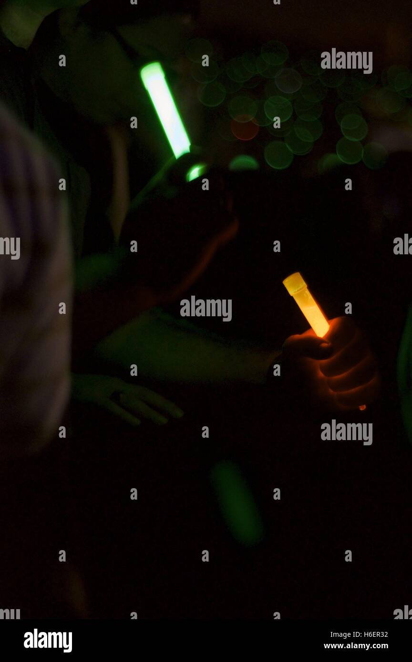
Measure the glowing orange stick seen at x=308, y=305 for me, longest side. (in centimeters)
Looks like 14.6 centimeters.

Ignore everything else; how wide is the green glow stick seen at x=168, y=114 in centimeters?
I'd say 1.9 centimeters.

Where along the depth axis is the green glow stick seen at x=168, y=114, counting from the camera in centimeters?
Estimated at 90.7 centimeters.

what depth is the glowing orange stick seen at x=308, y=305 at
(in centimeters)
Estimated at 90.6 centimeters.

